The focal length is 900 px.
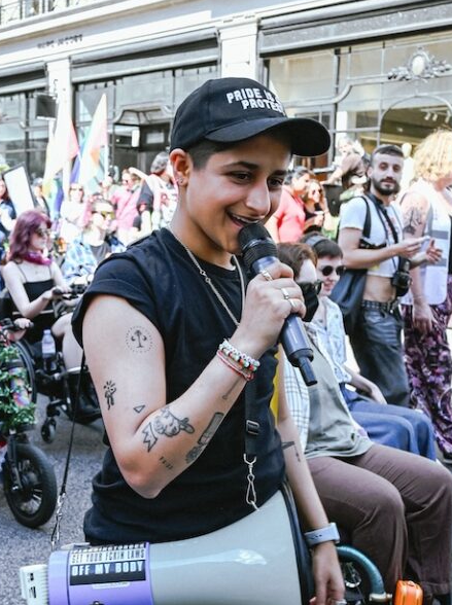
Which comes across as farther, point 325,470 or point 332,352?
point 332,352

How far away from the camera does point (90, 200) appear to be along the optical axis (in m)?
14.4

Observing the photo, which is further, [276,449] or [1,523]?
[1,523]

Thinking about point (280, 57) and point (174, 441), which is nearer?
point (174, 441)

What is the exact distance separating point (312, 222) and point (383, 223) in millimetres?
2962

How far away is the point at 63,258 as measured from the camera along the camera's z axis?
11.3 metres

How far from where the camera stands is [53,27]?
24.6 m

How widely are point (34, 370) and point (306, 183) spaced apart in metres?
3.54

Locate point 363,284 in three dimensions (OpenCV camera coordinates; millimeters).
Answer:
(868, -107, 5812)

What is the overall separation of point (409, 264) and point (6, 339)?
258 cm

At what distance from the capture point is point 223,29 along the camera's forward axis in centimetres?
1992

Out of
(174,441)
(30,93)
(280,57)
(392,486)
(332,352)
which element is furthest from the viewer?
(30,93)

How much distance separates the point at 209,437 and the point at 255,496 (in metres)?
0.25

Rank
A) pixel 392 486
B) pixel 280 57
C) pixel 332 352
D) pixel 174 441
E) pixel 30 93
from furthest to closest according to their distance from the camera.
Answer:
pixel 30 93, pixel 280 57, pixel 332 352, pixel 392 486, pixel 174 441

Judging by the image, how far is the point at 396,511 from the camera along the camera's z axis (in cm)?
328

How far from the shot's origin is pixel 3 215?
45.4ft

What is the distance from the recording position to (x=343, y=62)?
18.1 metres

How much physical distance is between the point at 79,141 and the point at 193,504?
77.9ft

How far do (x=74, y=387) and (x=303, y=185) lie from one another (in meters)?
3.46

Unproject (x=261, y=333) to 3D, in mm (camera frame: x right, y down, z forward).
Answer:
(59, 54, 1528)

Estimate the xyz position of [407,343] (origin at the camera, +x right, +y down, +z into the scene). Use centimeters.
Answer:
(123, 28, 627)

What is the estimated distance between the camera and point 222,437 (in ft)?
5.69

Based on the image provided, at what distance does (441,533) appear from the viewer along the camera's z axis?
352 cm
